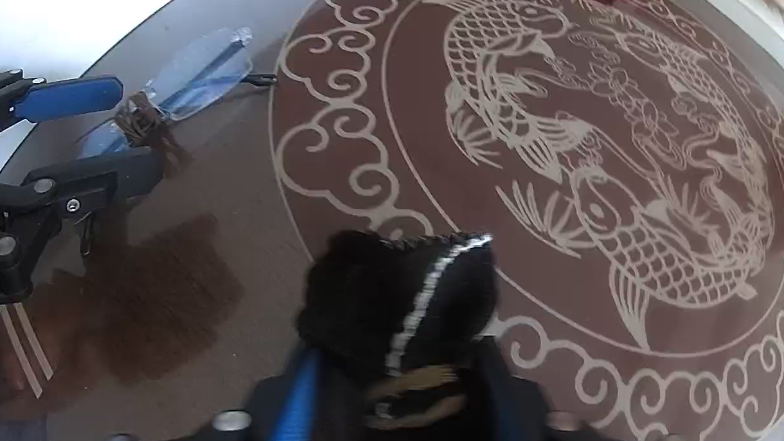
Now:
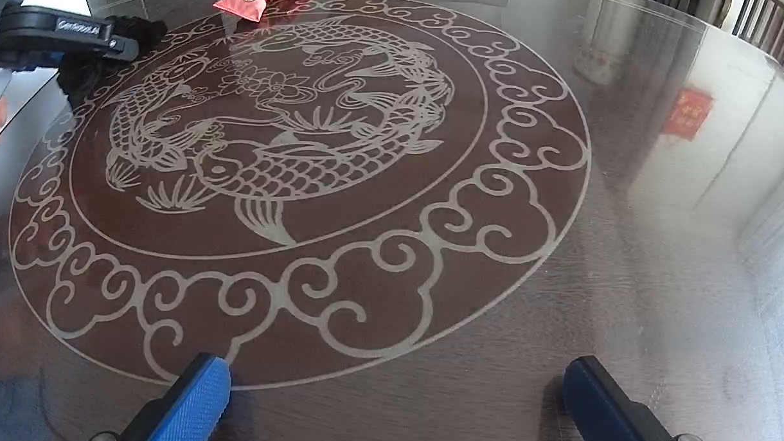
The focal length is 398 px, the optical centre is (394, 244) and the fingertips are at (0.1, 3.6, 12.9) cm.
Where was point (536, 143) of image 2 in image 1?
out of view
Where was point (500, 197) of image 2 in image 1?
[766, 372]
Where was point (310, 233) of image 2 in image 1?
[661, 345]
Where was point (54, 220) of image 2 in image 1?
[360, 145]
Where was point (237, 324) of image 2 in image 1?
[585, 410]
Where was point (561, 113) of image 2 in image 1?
out of view
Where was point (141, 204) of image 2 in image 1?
[504, 203]
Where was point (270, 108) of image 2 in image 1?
[646, 154]
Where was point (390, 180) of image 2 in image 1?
[720, 316]
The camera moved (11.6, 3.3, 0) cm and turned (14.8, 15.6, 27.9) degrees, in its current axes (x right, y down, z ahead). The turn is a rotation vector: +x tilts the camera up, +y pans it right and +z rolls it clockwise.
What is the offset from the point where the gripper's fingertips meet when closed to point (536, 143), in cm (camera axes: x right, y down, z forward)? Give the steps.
In image 1: out of view, so can't triangulate
Depth ≈ 17.9 cm
Right of the camera ≈ 6.9 cm
Down from the camera ≈ -4.9 cm
Offset = (right, down, depth) - fingertips = (6.9, -4.9, 17.9) - (0.1, 3.6, 12.9) = (6.8, -8.5, 5.0) cm
Would closing now pinch that exact spot? no
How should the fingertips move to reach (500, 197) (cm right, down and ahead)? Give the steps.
In image 1: (766, 372)
Lens distortion: too large to triangulate
Depth ≈ 15.8 cm
Right of the camera = (x - centre x) · depth / focal length = (500 - 394) · 15.8 / 398 = 4.2 cm
Down from the camera = (y - centre y) · depth / focal length = (197 - 244) · 15.8 / 398 = -1.9 cm
Offset = (right, down, depth) - fingertips = (4.2, -1.9, 15.8) - (0.1, 3.6, 12.9) = (4.1, -5.5, 2.9) cm
Would closing now pinch that exact spot? no
